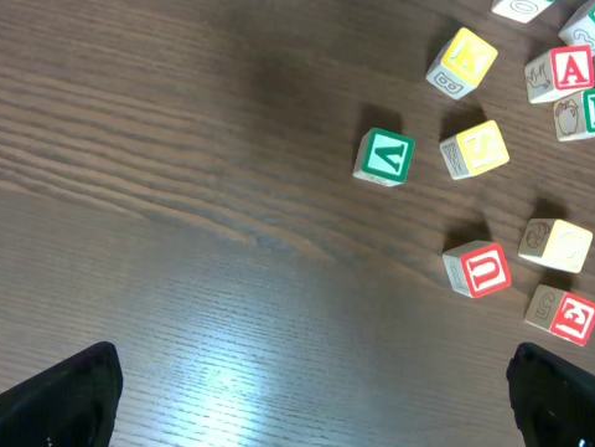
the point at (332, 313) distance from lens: 290 mm.
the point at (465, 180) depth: 293 mm.
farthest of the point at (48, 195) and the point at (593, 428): The point at (48, 195).
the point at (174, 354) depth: 286 mm.
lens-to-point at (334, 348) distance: 290 mm.
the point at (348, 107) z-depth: 289 mm.
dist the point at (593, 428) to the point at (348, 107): 254 mm.
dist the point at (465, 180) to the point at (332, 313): 138 mm.
